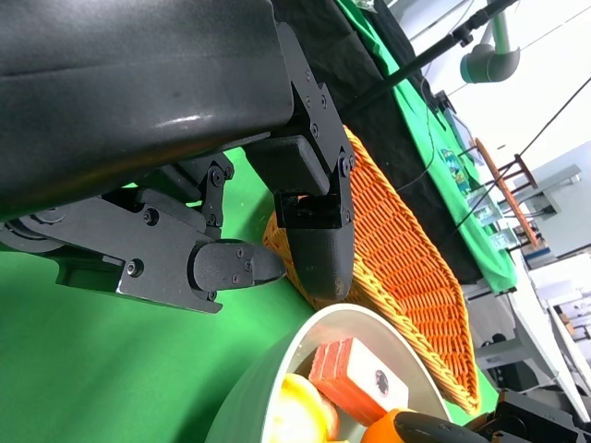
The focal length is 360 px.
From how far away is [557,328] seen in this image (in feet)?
7.025

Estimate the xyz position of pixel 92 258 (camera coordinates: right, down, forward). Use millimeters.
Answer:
(-47, 8, 80)

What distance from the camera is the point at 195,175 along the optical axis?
123 millimetres

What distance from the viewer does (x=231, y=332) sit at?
0.885 feet

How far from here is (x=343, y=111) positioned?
2.580 ft

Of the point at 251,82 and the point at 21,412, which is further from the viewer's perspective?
the point at 21,412

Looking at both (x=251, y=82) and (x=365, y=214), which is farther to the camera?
(x=365, y=214)

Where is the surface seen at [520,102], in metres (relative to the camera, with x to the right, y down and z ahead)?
(0.963, -0.528, 1.571)

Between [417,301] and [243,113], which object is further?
[417,301]

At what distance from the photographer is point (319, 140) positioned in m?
0.113

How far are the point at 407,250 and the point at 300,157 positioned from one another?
1.263 feet

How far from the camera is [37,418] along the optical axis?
0.534ft

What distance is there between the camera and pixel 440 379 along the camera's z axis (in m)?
0.318

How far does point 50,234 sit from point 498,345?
4.781ft

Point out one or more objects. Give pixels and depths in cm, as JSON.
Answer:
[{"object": "basket", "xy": [406, 268], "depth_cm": 47.0}]

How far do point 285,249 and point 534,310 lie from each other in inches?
55.16

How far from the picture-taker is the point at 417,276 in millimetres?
474

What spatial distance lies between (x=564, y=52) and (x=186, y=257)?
74.50 inches
